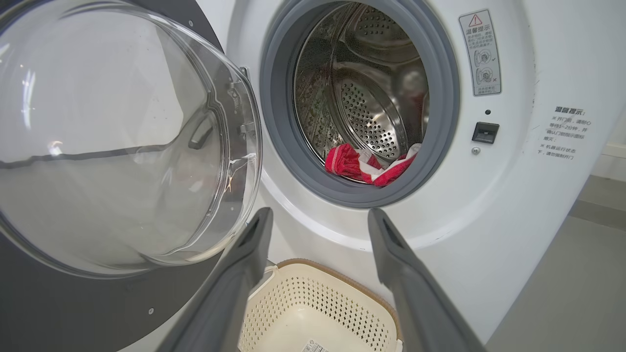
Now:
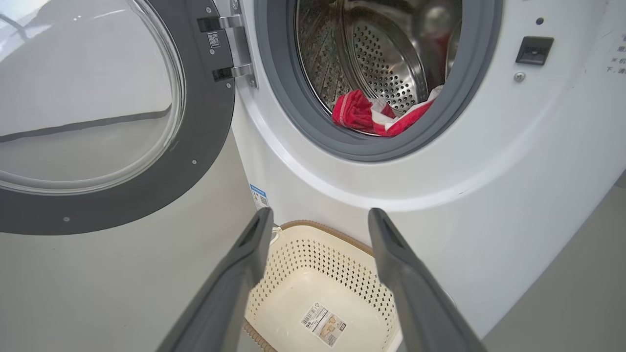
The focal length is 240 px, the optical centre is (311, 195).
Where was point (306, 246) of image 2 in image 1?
[300, 283]
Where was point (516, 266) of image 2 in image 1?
[488, 301]
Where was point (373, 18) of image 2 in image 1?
[358, 78]
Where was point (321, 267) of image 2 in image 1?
[314, 303]
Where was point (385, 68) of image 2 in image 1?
[369, 119]
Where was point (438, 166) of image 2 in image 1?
[418, 215]
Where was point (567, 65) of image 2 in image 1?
[511, 145]
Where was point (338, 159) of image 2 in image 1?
[331, 204]
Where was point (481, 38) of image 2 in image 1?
[445, 121]
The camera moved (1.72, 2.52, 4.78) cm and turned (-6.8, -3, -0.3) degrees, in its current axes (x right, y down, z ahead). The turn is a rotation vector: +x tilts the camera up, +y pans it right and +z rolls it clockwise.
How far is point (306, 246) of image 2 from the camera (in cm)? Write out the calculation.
Same point in image 1: (300, 283)
Lens distortion: small
With the camera's turn undone = (300, 283) rotated by (6.8, 3, 0.3) degrees = (312, 252)
Shift in x = 312 - 306 = 6 px, too small to triangulate
Depth by eye ~ 55.4 cm
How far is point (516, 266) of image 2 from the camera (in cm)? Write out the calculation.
Same point in image 1: (488, 301)
Lens distortion: small
With the camera's turn undone = (488, 301) rotated by (6.8, 3, 0.3) degrees = (499, 273)
Shift in x = 499 - 516 = -17 px
Pixels from centre = 499 - 311 = 188 px
Depth = (focal length * move right - pixels from centre * move ahead) / shift = (240 * 1.72 - 188 * 4.78) / (-17) = (412.8 - 898.64) / (-17) = -485.84 / (-17) = 28.6 cm
